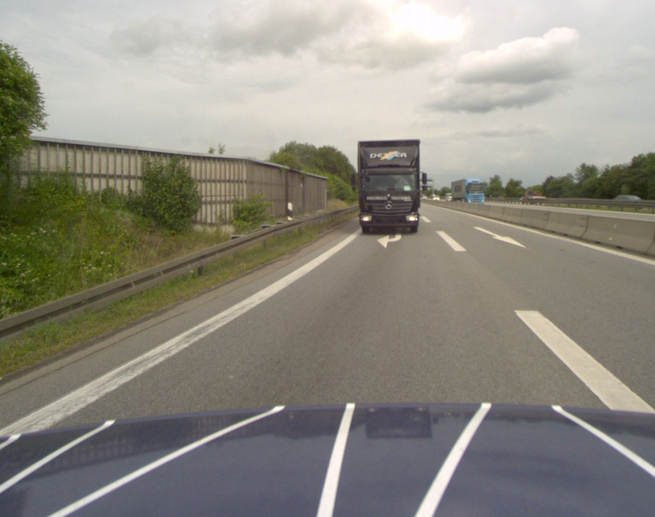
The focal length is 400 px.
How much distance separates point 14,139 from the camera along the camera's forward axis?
23.4 feet

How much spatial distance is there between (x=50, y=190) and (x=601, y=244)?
1515cm

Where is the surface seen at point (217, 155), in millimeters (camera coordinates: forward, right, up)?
(15003, -4095, 3893)

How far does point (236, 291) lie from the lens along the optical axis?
7393 millimetres

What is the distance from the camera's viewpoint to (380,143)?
16386mm

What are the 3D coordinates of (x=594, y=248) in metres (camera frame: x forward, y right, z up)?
(11.49, 7.94, 0.30)

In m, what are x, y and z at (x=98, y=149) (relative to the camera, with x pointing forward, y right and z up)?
(11.19, -6.29, 3.03)

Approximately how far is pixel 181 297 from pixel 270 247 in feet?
18.8

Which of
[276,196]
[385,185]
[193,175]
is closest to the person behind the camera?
[193,175]

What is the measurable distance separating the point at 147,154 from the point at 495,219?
64.7 feet

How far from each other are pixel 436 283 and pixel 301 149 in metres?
49.9

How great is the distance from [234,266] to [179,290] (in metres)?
2.49

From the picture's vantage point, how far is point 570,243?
12653 mm

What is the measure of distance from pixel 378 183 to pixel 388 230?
103 inches

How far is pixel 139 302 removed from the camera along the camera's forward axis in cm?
608

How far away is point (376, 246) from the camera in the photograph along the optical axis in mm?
12749

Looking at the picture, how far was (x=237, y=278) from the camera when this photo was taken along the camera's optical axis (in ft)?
27.1

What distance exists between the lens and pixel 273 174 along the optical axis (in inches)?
713

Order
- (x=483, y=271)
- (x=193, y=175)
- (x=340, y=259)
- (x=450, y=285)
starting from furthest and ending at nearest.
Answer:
1. (x=193, y=175)
2. (x=340, y=259)
3. (x=483, y=271)
4. (x=450, y=285)

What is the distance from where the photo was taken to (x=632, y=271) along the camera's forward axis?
819cm

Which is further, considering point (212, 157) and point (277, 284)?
point (212, 157)

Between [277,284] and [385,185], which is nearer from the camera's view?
[277,284]

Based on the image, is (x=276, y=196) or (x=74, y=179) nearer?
(x=74, y=179)
